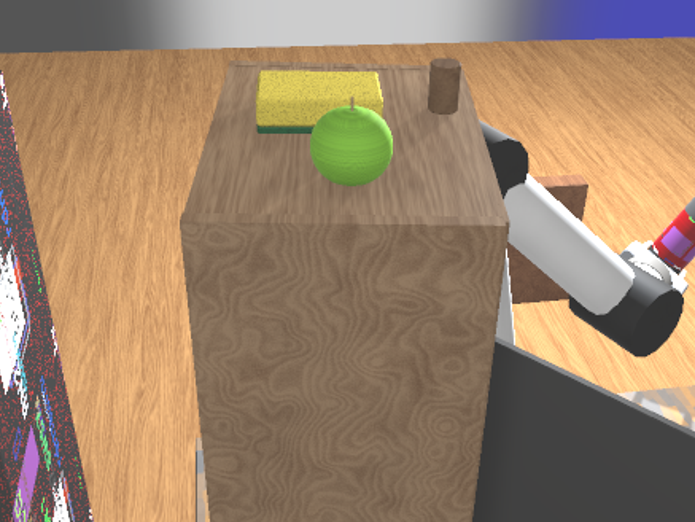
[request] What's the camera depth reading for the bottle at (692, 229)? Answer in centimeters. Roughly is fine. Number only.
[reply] 128
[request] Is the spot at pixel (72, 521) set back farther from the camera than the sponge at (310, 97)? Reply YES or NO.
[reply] YES
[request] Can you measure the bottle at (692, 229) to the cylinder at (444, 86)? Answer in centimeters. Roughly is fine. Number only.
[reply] 69
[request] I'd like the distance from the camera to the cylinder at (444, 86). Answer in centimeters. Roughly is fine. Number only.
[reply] 74
